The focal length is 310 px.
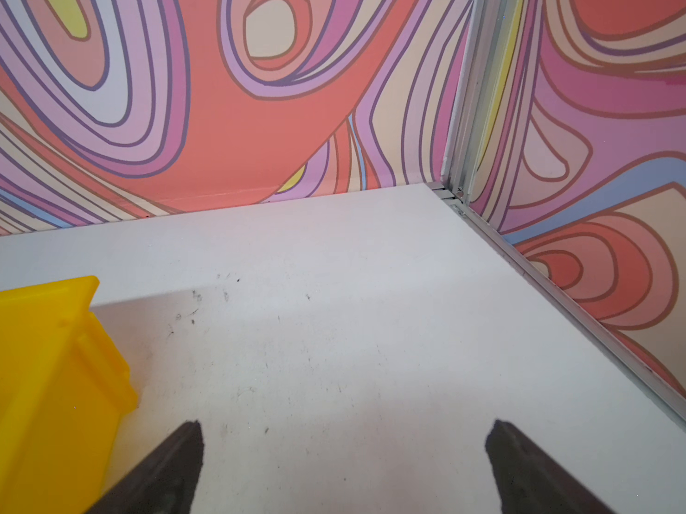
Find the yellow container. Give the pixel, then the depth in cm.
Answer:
(10, 370), 18.5 cm

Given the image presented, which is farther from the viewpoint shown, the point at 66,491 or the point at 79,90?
the point at 79,90

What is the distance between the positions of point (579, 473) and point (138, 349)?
0.297 metres

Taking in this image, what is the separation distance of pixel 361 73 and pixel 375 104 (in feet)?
0.133

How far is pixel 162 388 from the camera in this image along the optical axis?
21.2cm

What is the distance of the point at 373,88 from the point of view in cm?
40.7

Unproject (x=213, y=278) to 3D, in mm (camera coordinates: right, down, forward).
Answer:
(-124, 19, 299)

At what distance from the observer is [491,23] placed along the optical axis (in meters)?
0.370

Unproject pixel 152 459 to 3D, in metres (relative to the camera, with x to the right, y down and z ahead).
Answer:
(-0.046, 0.046, 0.076)

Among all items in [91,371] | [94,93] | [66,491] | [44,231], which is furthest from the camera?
[44,231]

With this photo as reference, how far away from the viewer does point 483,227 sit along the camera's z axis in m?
0.409

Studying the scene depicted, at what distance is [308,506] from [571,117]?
0.388 meters

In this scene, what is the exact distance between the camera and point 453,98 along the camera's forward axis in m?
0.437

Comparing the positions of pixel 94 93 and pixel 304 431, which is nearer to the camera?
pixel 304 431

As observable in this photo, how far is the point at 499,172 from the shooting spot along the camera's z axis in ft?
1.366

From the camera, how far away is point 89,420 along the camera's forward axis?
0.550 ft

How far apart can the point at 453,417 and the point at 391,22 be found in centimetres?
39.7

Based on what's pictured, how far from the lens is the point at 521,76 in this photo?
359 mm
